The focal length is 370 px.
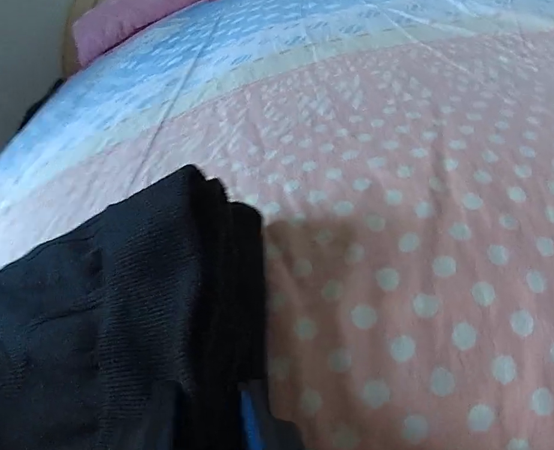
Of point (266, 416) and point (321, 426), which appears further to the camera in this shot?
point (321, 426)

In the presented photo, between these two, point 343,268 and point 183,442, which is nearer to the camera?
point 183,442

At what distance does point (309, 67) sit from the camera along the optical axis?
1.202 feet

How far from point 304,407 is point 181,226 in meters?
0.086

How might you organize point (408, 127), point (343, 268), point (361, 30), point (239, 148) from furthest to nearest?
point (361, 30) → point (239, 148) → point (408, 127) → point (343, 268)

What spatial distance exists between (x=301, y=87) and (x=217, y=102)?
0.327 ft

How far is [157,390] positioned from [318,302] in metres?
0.077

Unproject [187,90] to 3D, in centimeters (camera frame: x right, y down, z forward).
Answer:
(-10.9, -18.2, 45.6)

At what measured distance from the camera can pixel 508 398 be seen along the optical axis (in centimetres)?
9.9

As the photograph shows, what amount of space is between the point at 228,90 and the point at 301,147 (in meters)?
0.196

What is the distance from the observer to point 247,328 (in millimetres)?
141

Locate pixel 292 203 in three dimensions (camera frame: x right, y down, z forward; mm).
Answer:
(9, -12, 204)

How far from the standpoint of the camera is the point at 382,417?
0.112m

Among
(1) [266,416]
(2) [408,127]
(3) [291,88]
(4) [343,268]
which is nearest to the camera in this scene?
(1) [266,416]

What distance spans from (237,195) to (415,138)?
117 mm

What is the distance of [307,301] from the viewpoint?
0.155 meters

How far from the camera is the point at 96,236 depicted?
17.8 cm

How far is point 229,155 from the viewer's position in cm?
27.8

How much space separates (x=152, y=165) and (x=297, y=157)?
0.161 m

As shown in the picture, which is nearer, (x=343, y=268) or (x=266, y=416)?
(x=266, y=416)

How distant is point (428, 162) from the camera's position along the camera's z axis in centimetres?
18.8

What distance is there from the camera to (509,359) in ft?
0.352

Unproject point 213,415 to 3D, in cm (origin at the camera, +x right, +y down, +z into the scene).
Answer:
(-1.9, 6.2, 10.7)
